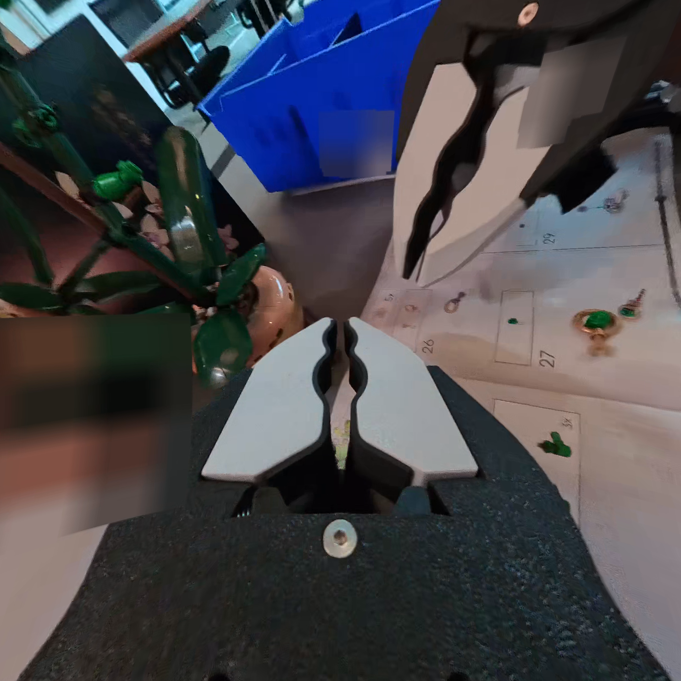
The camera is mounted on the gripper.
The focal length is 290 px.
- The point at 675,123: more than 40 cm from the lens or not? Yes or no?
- no
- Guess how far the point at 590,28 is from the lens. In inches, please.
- 3.8 in, roughly.
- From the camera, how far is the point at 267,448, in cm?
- Around 7.0 cm.
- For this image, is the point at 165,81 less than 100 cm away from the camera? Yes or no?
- no
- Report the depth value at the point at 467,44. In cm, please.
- Roughly 12.1 cm from the viewpoint.
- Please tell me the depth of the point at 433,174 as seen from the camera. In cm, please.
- Close to 13.1 cm.
